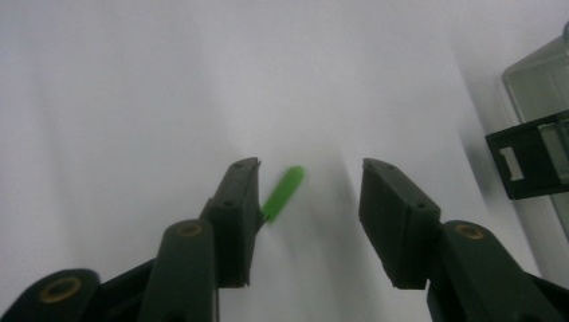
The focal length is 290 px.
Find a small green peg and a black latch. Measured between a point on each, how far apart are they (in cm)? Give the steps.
Small green peg: at (283, 193), depth: about 11.6 cm
Black latch: at (530, 157), depth: about 10.4 cm
Difference across the image: about 9.0 cm
Depth difference = 11.6 - 10.4 = 1.2 cm
Straight-line distance = sqrt(difference across the image^2 + depth difference^2) = sqrt(9.0^2 + 1.2^2) = 9.1 cm
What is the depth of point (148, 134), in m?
0.123
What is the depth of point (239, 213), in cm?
7.0
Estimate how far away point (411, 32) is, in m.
0.128
